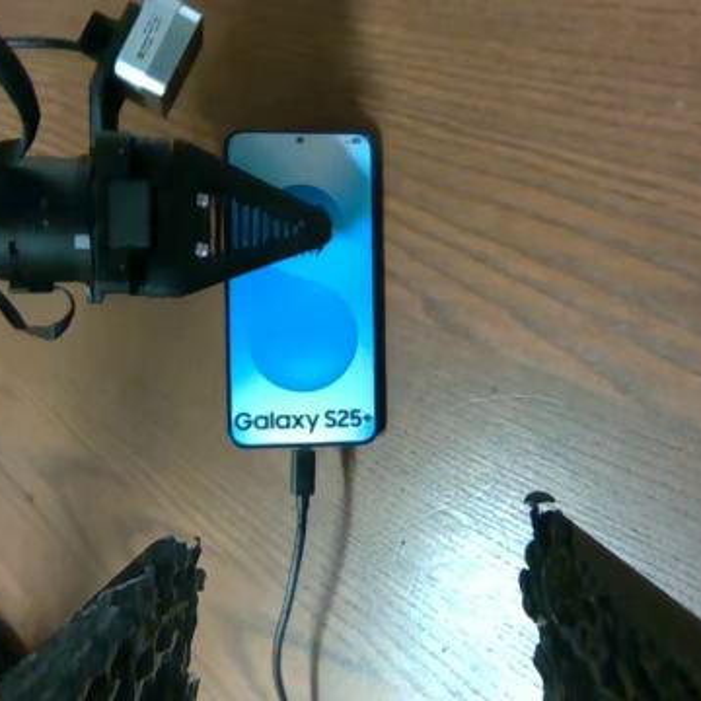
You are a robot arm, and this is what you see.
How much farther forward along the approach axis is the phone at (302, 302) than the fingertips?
I'd say 23 centimeters.

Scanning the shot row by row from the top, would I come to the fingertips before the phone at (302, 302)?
No.

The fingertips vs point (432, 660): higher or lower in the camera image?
In the camera image, the fingertips appear higher than point (432, 660).

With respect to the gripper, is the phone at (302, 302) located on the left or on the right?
Hmm, left.

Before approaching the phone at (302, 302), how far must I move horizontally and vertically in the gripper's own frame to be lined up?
Go 2 centimeters left and 4 centimeters down.

